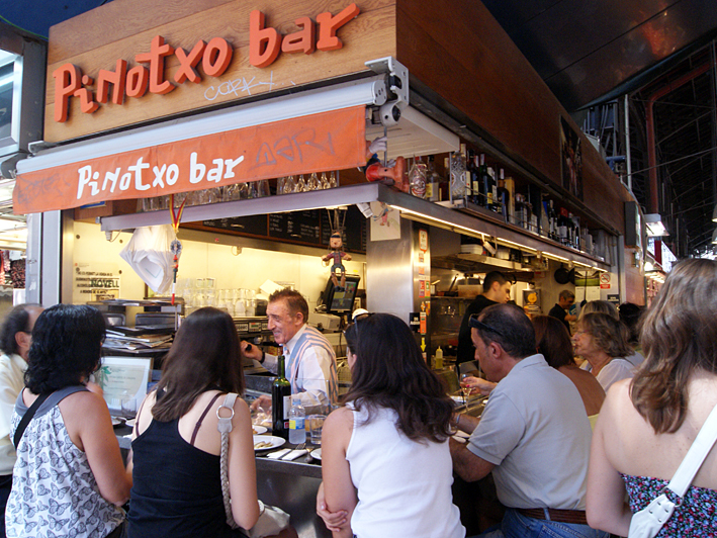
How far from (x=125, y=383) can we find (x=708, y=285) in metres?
3.22

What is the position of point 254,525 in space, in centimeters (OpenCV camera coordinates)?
(-39, 95, 195)

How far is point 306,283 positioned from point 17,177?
3614mm

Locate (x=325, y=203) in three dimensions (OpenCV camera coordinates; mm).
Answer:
(-186, -362, 2919)

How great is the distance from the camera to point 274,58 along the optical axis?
2746 mm

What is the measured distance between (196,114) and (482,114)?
175cm

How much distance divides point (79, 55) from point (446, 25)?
256 cm

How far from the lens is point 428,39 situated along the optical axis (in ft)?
8.86

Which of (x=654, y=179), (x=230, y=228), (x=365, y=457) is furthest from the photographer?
(x=654, y=179)

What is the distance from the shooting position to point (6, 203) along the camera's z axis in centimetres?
443

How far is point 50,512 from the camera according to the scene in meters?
1.94

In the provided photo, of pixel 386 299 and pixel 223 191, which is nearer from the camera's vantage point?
pixel 223 191

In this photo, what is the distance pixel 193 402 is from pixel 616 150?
11.8 m

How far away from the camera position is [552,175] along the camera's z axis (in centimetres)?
493

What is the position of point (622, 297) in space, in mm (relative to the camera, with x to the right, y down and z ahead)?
(4737, 518, 9536)

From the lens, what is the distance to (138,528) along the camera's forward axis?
1.81 metres

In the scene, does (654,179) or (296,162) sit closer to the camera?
(296,162)

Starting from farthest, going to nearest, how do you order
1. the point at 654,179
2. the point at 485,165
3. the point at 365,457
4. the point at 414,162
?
the point at 654,179, the point at 485,165, the point at 414,162, the point at 365,457

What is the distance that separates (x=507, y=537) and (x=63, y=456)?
1.80 meters

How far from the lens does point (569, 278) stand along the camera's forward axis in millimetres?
9958

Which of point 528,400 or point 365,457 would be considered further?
point 528,400

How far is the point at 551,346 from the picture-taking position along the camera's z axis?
3.09 meters

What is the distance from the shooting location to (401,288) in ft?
14.7
